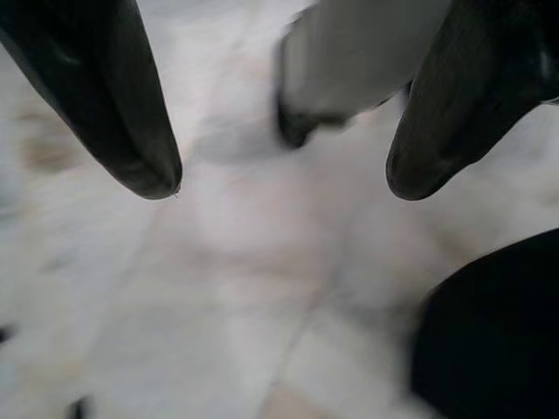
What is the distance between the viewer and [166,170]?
0.09m

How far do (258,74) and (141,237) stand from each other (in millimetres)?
343

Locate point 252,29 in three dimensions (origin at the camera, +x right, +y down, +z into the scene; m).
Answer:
(-0.042, -0.314, 0.592)

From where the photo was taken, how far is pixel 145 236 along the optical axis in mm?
592

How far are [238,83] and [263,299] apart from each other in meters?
0.38

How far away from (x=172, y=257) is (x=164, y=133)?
1.789ft

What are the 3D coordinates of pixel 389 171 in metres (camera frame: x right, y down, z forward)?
(0.034, -0.013, 0.106)

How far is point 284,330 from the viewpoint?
614 mm

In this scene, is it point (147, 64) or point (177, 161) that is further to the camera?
point (177, 161)

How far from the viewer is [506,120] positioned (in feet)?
0.21

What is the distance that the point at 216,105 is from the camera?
59.1 cm

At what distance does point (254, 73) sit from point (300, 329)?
0.45 metres

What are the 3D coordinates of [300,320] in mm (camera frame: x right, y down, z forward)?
(40, 192, 617)

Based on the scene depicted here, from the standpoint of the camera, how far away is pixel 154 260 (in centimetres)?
59.3

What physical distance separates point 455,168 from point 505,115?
1.8cm

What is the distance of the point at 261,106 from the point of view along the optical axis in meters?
0.60

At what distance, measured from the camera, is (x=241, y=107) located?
1.950 feet

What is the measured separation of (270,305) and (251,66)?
415mm

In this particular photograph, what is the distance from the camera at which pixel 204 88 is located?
1.935ft
